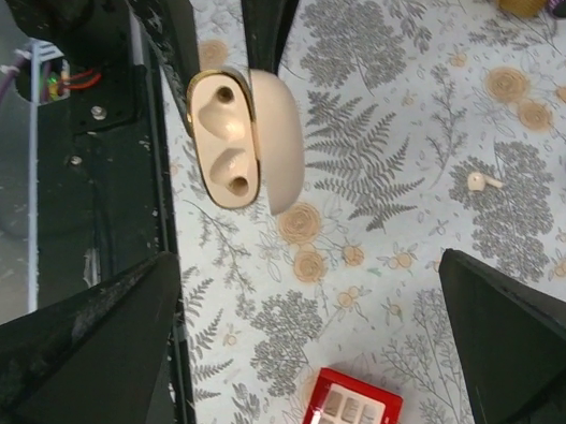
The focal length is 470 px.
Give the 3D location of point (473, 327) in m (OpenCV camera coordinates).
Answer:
(0.050, 0.030, 0.119)

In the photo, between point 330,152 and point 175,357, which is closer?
point 175,357

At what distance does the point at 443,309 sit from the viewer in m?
0.374

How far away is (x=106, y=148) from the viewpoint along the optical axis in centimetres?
48.1

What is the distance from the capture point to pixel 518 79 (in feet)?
1.399

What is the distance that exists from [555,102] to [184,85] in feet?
1.244

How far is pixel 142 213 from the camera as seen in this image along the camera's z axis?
0.451 meters

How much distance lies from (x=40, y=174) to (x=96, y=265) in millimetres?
123

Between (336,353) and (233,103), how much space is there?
26.8 cm

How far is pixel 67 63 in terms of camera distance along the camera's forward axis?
0.526 m

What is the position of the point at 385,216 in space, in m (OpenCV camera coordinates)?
(0.091, 0.004, 0.408)

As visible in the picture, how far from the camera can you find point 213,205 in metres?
0.442

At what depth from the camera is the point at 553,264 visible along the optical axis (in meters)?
0.369

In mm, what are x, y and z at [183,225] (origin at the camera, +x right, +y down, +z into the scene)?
(-93, 13, 441)

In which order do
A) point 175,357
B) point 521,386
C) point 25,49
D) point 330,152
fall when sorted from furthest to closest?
point 25,49
point 330,152
point 175,357
point 521,386

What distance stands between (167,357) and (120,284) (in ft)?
1.033

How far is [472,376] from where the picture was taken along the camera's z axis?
0.120 m

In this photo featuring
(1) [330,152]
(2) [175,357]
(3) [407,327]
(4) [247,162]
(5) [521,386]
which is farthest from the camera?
(1) [330,152]

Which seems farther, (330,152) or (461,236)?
(330,152)

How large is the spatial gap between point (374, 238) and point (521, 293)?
0.304m

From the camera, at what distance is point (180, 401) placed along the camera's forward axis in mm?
390

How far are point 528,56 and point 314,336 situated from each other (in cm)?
33.5

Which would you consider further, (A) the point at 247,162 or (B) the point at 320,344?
(B) the point at 320,344
